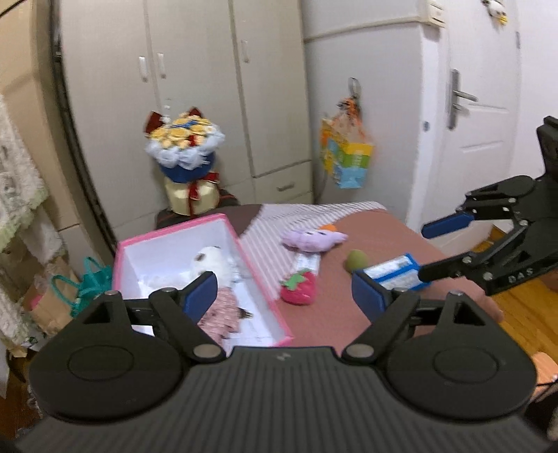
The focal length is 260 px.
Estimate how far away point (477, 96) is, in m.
0.761
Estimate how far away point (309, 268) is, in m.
0.464
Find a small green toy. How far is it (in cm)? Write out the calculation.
Location: (355, 259)
Edges: (343, 265), (366, 256)
Span in pixels = sqrt((366 - 343)**2 + (265 - 256)**2) = 25 px
Real span ~ 4.6 cm
Distance = focal length * real span / span in pixels = 260 * 4.6 / 25 = 47.8 cm
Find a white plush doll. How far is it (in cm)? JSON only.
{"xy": [213, 259], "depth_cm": 42.8}
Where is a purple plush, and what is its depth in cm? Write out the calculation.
Location: (314, 239)
Edges: (281, 241), (344, 241)
Span in pixels = 344 - 281 = 63 px
Real span ~ 12.6 cm
Distance = focal length * real span / span in pixels = 260 * 12.6 / 63 = 52.0 cm
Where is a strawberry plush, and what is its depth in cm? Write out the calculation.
Location: (298, 291)
Edges: (280, 286), (316, 287)
Span in pixels = sqrt((316 - 280)**2 + (287 - 286)**2) = 36 px
Real span ~ 5.8 cm
Distance = focal length * real span / span in pixels = 260 * 5.8 / 36 = 41.9 cm
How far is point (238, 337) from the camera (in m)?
0.362
